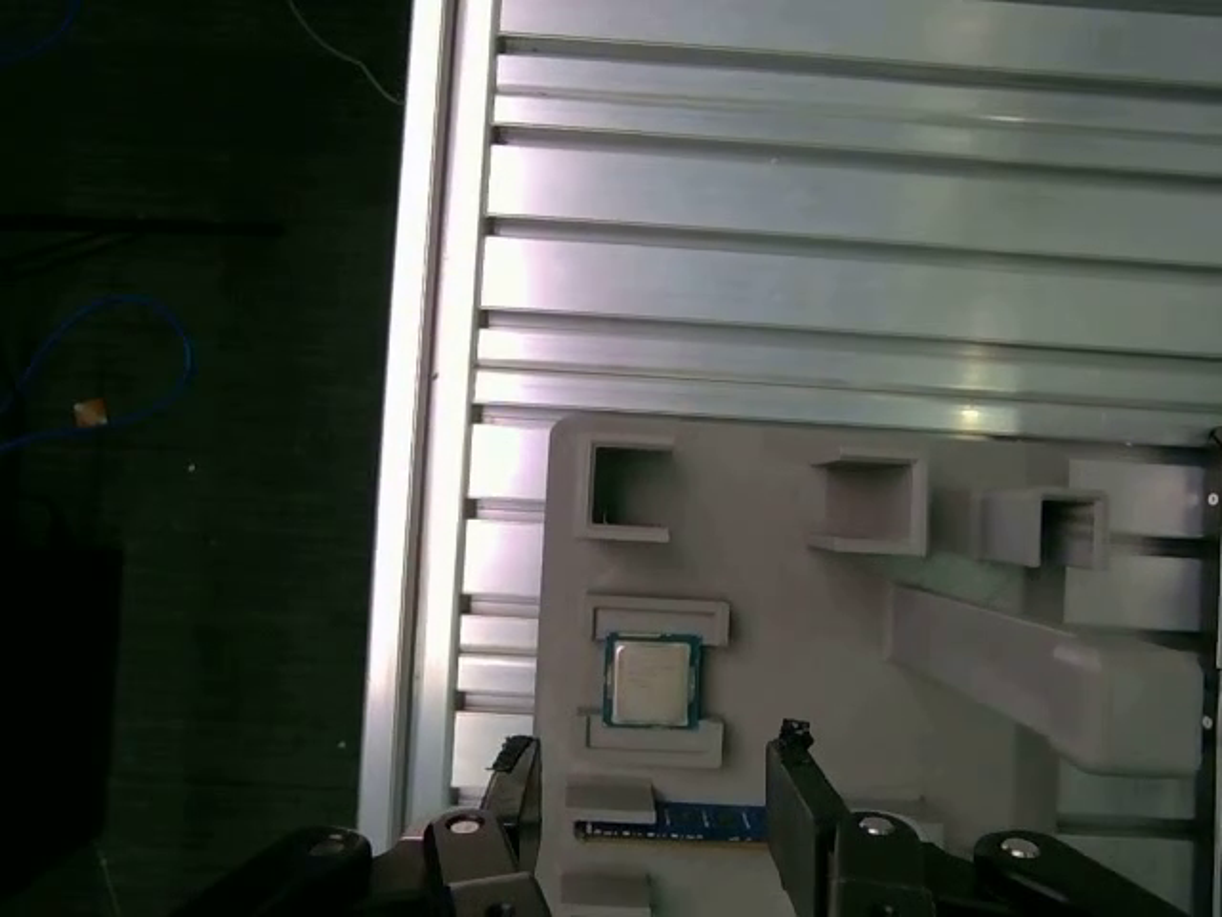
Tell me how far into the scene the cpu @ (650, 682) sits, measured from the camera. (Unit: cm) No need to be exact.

It's 30 centimetres away.

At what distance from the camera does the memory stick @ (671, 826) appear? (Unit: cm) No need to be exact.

Its depth is about 29 centimetres.

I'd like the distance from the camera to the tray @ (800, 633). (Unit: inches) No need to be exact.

Depth: 12 inches.

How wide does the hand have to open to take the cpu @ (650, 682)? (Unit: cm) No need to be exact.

Somewhere near 4 centimetres.

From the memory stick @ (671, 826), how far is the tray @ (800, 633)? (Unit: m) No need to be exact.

Best guess: 0.09 metres.

